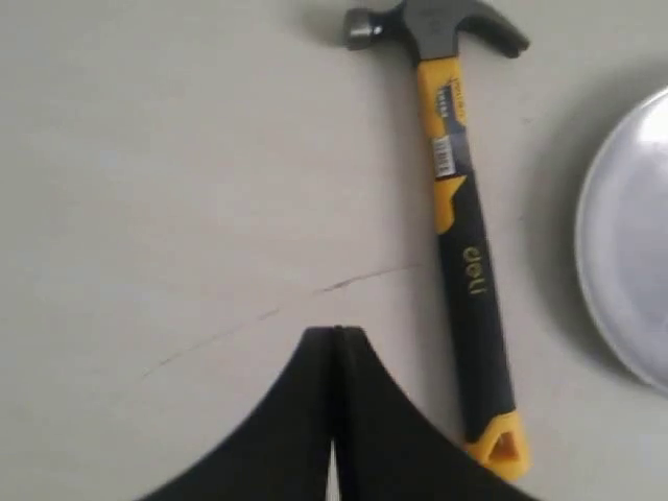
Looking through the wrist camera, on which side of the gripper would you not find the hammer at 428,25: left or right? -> left
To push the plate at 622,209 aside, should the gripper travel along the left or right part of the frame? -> right
